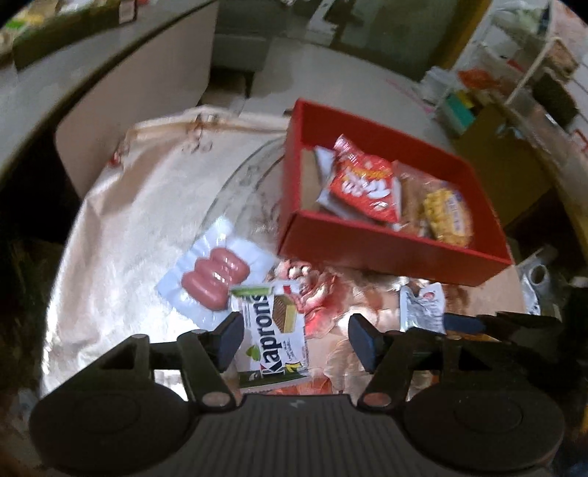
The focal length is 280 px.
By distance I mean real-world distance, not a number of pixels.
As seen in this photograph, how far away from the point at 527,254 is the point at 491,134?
40.9 centimetres

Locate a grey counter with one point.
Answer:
(74, 84)

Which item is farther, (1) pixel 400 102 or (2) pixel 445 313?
(1) pixel 400 102

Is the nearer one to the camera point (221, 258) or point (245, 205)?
point (221, 258)

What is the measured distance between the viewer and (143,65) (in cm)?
25.1

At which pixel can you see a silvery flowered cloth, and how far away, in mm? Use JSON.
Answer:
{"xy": [129, 220], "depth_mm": 228}

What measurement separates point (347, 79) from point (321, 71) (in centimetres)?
13.9

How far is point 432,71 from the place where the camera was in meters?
1.221

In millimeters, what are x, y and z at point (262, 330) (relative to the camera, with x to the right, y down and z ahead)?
(-25, 57, 200)

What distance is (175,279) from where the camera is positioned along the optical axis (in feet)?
0.695

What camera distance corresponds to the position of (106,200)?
8.37 inches

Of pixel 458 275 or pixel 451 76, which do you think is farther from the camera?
pixel 451 76

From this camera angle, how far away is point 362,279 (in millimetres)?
271

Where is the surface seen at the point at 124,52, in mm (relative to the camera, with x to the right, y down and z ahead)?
(-189, -223, 192)

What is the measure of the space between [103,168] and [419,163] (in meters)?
0.423

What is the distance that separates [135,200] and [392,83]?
5.387 feet

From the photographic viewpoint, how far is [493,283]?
1.102ft

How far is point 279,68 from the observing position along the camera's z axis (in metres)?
1.038

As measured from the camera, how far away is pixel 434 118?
3.936 feet
